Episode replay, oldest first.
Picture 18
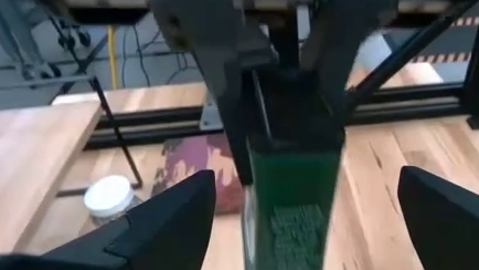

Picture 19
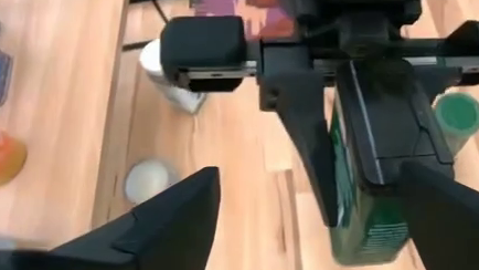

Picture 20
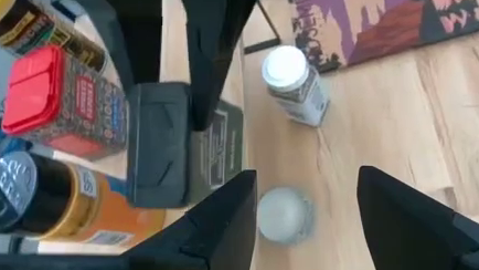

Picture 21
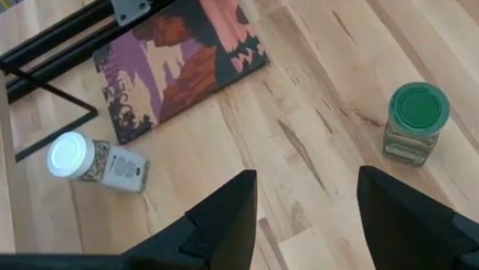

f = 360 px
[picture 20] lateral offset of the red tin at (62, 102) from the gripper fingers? 6.5 in to the left
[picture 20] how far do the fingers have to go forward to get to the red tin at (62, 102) 5.7 in
